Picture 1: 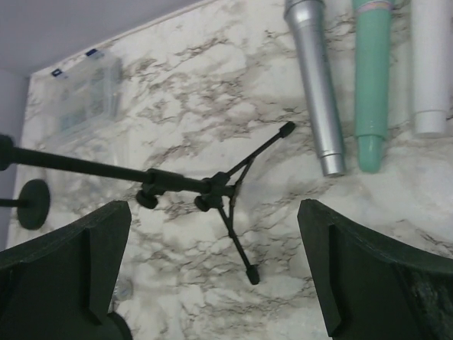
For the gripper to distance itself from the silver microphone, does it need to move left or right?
left
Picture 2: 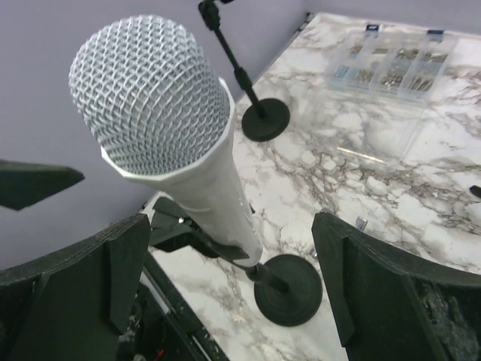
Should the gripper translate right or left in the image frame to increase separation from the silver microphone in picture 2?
right
